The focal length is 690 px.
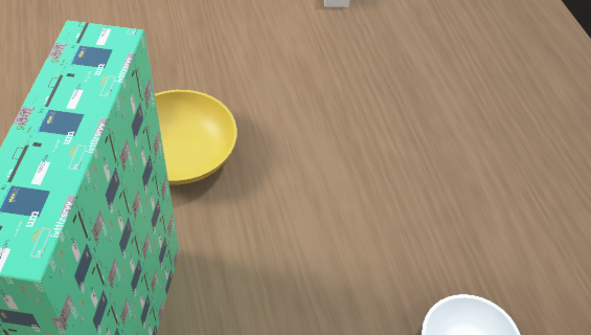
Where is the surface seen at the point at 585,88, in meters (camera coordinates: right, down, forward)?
(0.365, -0.100, 0.879)

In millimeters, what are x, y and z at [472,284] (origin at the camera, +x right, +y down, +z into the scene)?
(177, 117, 700)

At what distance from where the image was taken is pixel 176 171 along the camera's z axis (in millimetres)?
764

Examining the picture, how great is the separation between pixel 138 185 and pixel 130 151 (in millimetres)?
42

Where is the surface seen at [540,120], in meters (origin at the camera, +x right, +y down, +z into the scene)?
(0.295, -0.056, 0.841)

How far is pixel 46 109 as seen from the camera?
42.5cm

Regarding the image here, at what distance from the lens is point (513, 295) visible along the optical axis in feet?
2.278

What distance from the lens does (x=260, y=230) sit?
72.6 centimetres

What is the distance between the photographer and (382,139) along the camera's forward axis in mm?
811

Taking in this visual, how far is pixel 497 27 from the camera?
3.096 ft

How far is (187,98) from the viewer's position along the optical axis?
31.57 inches

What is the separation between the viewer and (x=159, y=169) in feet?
1.881

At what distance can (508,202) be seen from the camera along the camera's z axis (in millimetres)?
764
